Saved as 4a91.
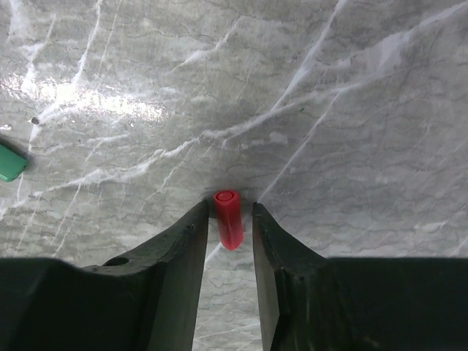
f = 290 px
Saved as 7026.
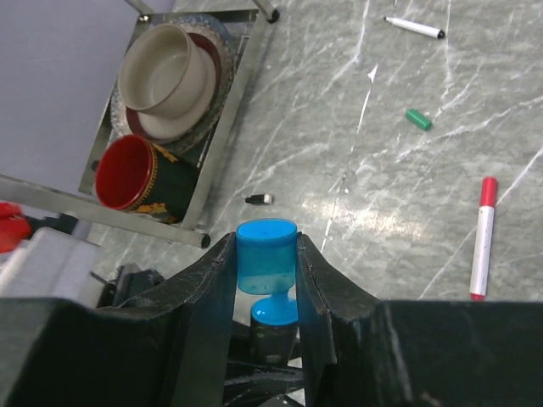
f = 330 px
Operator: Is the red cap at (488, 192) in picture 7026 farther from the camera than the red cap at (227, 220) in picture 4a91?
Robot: yep
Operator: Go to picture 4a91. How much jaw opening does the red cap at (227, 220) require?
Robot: 1.2 cm
